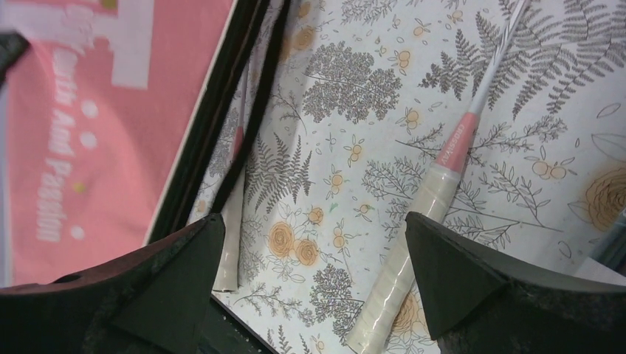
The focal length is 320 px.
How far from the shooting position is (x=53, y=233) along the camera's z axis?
0.254m

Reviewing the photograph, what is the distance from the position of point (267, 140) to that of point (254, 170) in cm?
4.3

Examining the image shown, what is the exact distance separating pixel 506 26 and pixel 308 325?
314 mm

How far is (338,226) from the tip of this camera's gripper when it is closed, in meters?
0.168

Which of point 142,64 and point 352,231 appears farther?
point 352,231

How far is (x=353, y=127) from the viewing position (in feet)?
1.046

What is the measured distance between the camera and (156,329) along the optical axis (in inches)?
3.42

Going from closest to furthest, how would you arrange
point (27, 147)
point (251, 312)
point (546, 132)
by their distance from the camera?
point (546, 132)
point (27, 147)
point (251, 312)

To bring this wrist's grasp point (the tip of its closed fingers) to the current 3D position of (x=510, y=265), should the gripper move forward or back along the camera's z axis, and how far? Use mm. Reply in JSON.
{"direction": "back", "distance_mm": 65}

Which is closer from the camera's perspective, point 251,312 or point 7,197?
point 7,197

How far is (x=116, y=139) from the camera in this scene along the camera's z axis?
24.9cm

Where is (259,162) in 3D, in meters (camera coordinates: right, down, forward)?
(-0.071, -0.023, 0.402)

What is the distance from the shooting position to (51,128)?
0.244 m

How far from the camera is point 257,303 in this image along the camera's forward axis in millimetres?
371

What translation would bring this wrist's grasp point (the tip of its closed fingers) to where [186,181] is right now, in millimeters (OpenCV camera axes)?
(-103, -18, 105)

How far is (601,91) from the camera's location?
20.0 cm

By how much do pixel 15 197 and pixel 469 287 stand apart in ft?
1.049

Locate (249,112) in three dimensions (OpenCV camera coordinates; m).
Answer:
(-0.089, -0.091, 0.428)

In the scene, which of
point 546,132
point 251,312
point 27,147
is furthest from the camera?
point 251,312

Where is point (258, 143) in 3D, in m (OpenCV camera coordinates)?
(-0.073, -0.048, 0.409)

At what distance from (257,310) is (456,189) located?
0.261 meters

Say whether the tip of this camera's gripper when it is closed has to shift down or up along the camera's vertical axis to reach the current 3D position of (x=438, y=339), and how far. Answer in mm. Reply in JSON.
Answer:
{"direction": "down", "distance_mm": 38}

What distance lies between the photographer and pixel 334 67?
13.57 inches

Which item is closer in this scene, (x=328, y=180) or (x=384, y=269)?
(x=384, y=269)

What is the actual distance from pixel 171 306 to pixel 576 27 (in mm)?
286

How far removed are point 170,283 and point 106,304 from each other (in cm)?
2.9

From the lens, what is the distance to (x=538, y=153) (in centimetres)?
21.7
